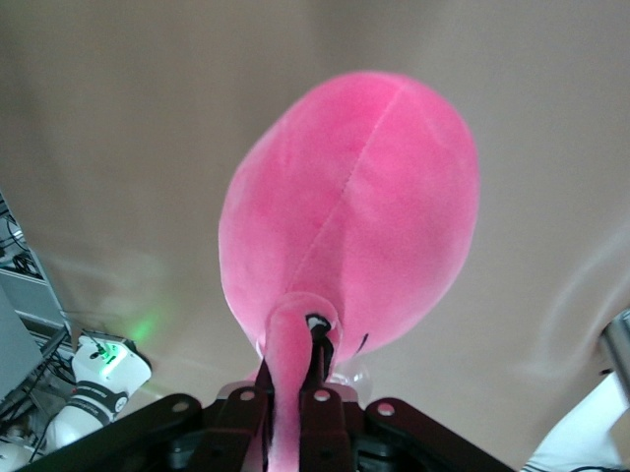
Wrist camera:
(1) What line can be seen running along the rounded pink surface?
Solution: A stitched seam runs along it.
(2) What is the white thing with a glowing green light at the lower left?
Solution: It looks like part of a white robot arm.
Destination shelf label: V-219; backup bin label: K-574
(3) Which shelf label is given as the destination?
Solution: V-219
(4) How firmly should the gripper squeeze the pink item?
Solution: Gently, since it's soft
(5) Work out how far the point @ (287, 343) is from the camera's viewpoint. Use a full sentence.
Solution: In this image, the depth of the point @ (287, 343) is roughly 13.6 cm.
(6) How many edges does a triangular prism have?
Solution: Nine
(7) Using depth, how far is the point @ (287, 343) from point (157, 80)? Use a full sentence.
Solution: The vector from the point @ (287, 343) to point (157, 80) has a length of 53.0 cm.
